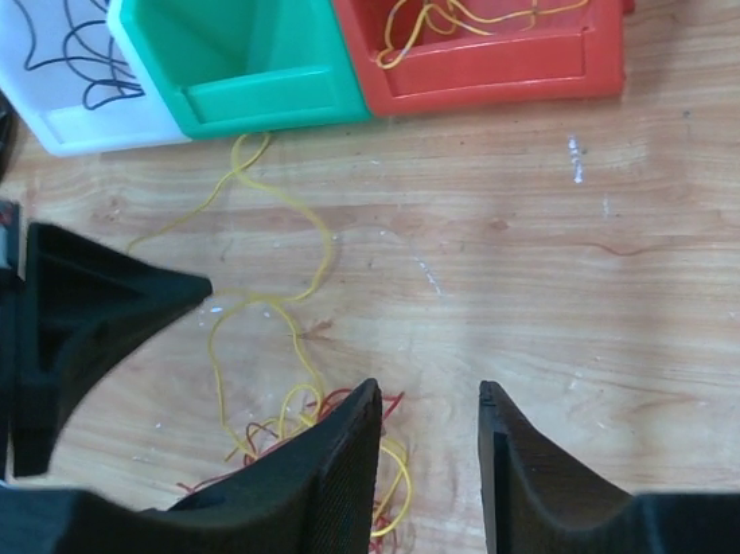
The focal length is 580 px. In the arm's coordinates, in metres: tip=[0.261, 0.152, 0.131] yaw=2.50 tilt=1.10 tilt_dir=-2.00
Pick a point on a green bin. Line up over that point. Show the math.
Green bin: pixel (244, 59)
Going straight down, the gripper lands at: (544, 411)
Error right in the image: about -0.178 m
Error up in the image: about 0.214 m
Image right, in the arm's axes = (cos(yaw), sin(yaw)) = (cos(2.50), sin(2.50)) = (-0.801, 0.598)
Image up, in the arm's axes = (-sin(yaw), cos(yaw)) = (-0.598, -0.801)
Move = error right * image right + error up * image up = -0.178 * (-0.801, 0.598) + 0.214 * (-0.598, -0.801) = (0.015, -0.278) m
Goal = tip + move = (0.261, 0.152) + (0.015, -0.278) = (0.276, -0.126) m
Distance to move = sqrt(0.015^2 + (-0.278)^2) = 0.278 m
Lined up before the move (within 0.02 m)? 0.278 >= 0.02, so no
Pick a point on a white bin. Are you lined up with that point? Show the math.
White bin: pixel (73, 128)
Going straight down, the gripper lands at: (544, 411)
Error right in the image: about -0.281 m
Error up in the image: about 0.174 m
Image right, in the arm's axes = (cos(yaw), sin(yaw)) = (cos(2.50), sin(2.50)) = (-0.801, 0.598)
Image up, in the arm's axes = (-sin(yaw), cos(yaw)) = (-0.598, -0.801)
Move = error right * image right + error up * image up = -0.281 * (-0.801, 0.598) + 0.174 * (-0.598, -0.801) = (0.121, -0.307) m
Goal = tip + move = (0.261, 0.152) + (0.121, -0.307) = (0.382, -0.155) m
Distance to move = sqrt(0.121^2 + (-0.307)^2) = 0.330 m
Lined up (within 0.02 m)? 0.330 >= 0.02, so no
